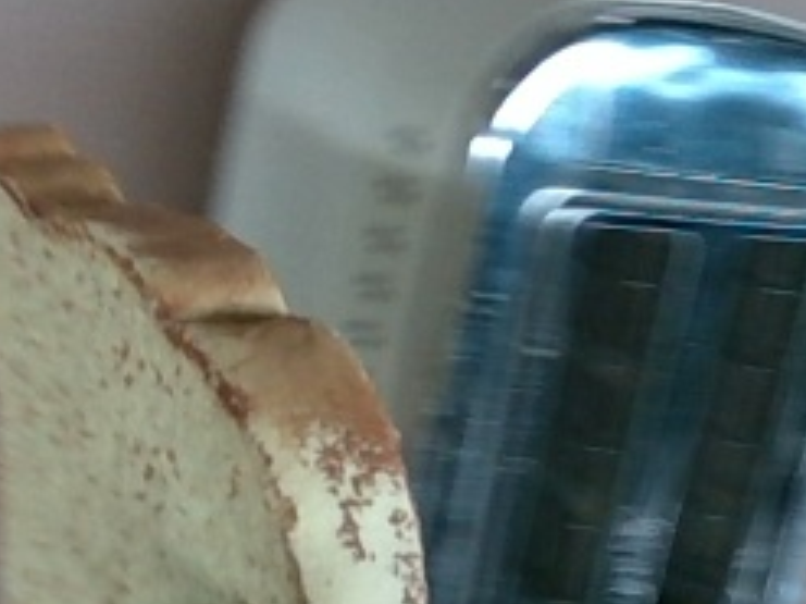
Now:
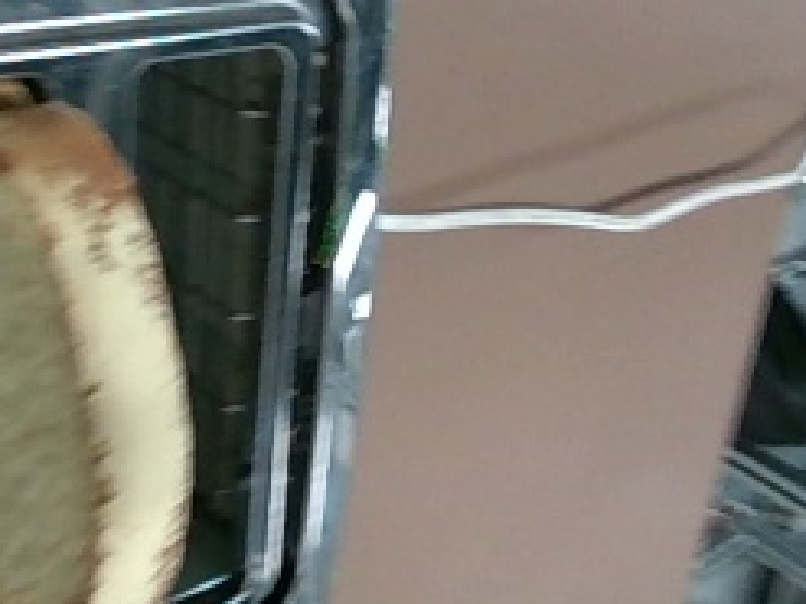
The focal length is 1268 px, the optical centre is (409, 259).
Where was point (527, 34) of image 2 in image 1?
out of view
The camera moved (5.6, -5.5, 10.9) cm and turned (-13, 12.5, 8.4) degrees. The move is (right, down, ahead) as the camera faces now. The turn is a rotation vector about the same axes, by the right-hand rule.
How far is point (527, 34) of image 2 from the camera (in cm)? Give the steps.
Same point in image 1: out of view, so can't triangulate
Depth ≈ 57.8 cm
